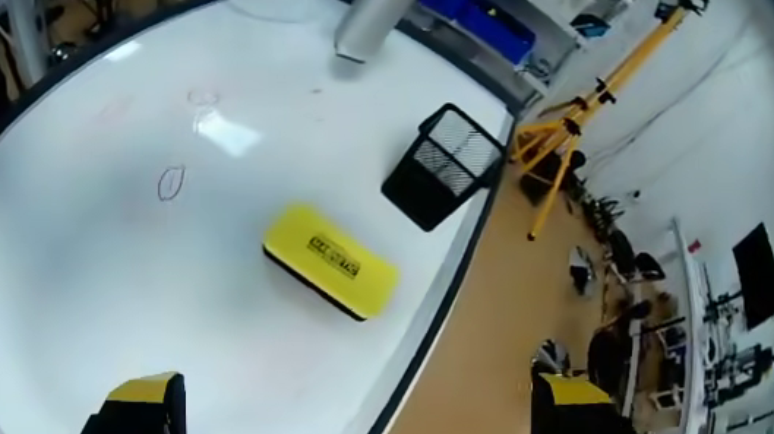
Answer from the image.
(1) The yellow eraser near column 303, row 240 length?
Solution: roughly 11.1 centimetres
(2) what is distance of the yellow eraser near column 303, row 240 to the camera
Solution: roughly 24.3 centimetres
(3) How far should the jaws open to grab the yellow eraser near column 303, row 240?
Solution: roughly 5.1 centimetres
